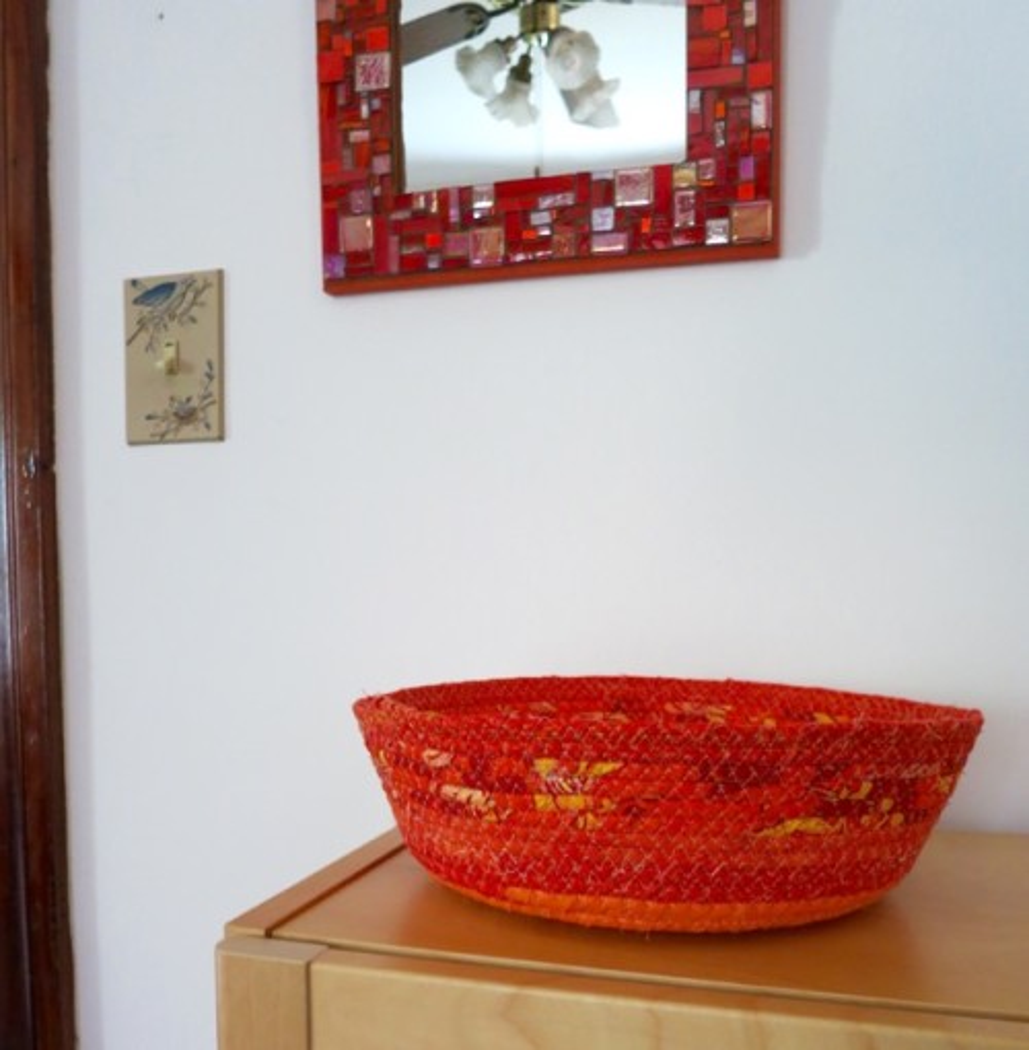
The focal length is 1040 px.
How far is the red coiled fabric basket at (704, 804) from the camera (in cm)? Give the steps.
Opposite edges: (360, 733), (980, 733)
Real size ≈ 32.4 cm
Apparent size = 980 - 360 = 620 px
Distance from the camera = focal length · real size / apparent size = 1040 · 32.4 / 620 = 54.3 cm
